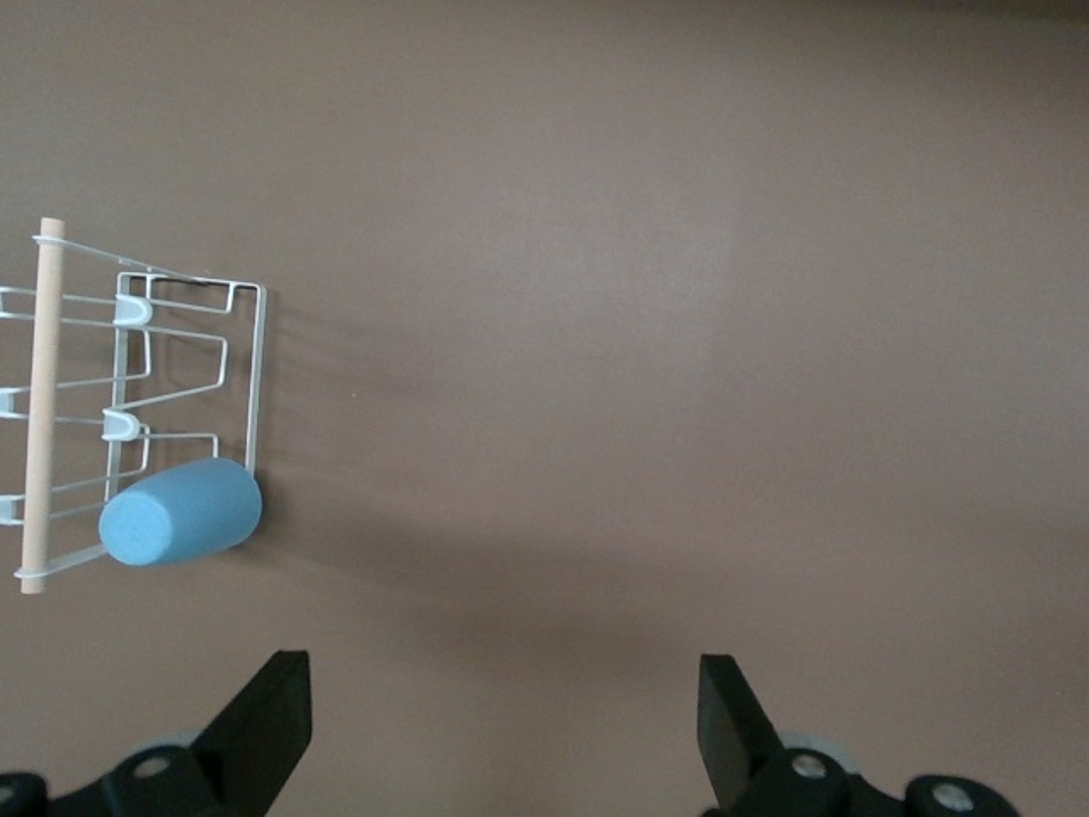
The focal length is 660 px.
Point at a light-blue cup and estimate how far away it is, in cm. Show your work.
Location: (191, 511)
Endpoints: (100, 538), (260, 490)
Span in the image = √((260 - 100)² + (538 - 490)²) = 167 px
True span ≈ 12.6 cm
Depth = focal length · true span / span in the image = 660 · 12.6 / 167 = 49.8 cm
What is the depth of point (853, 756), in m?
0.60
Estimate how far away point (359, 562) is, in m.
0.60
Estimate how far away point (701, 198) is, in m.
0.57
